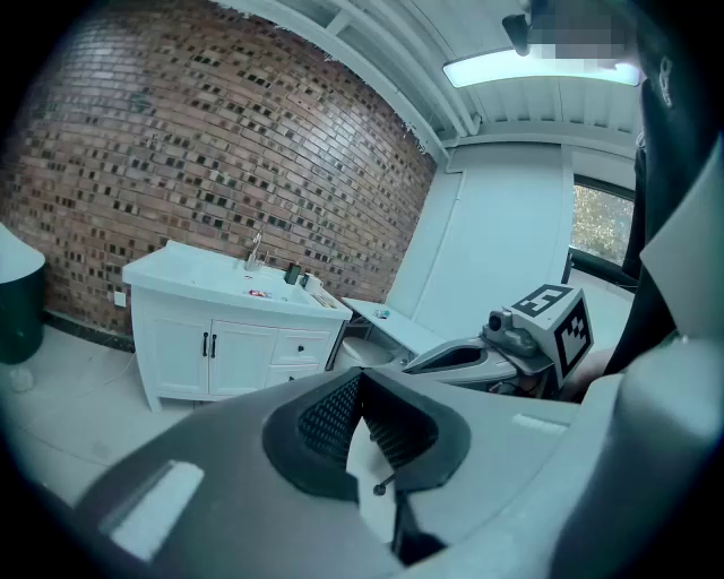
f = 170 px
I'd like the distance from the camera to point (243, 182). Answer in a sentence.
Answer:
Point (243, 182) is at a depth of 784mm.
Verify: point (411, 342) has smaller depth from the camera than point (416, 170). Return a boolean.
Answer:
True
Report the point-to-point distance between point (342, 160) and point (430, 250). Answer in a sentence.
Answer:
The 3D distance between point (342, 160) and point (430, 250) comes to 1163mm.
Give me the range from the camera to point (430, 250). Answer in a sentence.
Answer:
The depth of point (430, 250) is 1657mm.
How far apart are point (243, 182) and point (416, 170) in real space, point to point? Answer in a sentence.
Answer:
The actual distance between point (243, 182) and point (416, 170) is close to 1626mm.
